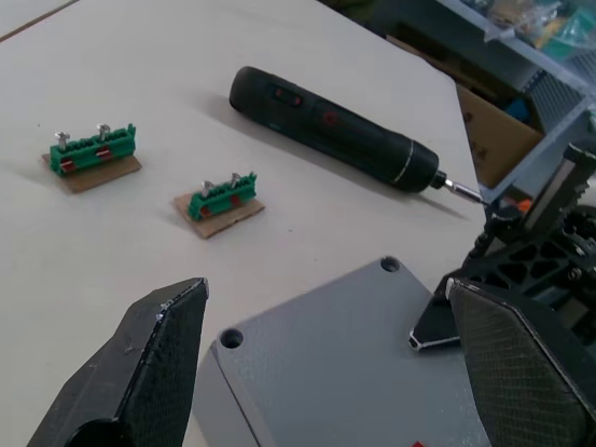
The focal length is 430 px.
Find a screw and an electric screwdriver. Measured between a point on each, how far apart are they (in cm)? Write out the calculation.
Screw: pixel (61, 135), depth ~ 20.3 cm
Electric screwdriver: pixel (264, 97), depth ~ 29.1 cm
Difference in the image plane ~ 10.6 cm
Depth difference = 29.1 - 20.3 = 8.8 cm
Distance = sqrt(difference in the image plane**2 + depth difference**2) = sqrt(10.6**2 + 8.8**2) = 13.8 cm
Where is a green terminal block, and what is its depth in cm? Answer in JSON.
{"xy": [212, 200], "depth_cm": 23.2}
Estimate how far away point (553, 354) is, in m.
0.07
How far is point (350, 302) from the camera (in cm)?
16.3
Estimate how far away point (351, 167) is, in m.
0.34
